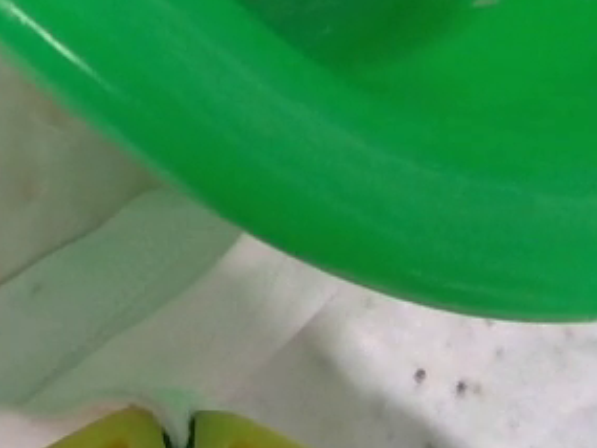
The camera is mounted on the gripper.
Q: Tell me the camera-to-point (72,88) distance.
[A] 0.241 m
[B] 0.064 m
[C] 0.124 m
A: [B] 0.064 m
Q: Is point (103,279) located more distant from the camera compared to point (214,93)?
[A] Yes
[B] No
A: [A] Yes
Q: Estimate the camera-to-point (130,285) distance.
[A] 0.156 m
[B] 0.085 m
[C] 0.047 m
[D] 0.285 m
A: [A] 0.156 m
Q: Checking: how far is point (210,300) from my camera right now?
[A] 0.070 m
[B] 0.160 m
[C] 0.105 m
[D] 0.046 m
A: [B] 0.160 m
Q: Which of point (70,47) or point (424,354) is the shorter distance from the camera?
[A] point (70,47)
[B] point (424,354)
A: [A] point (70,47)
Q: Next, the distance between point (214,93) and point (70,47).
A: 0.012 m.
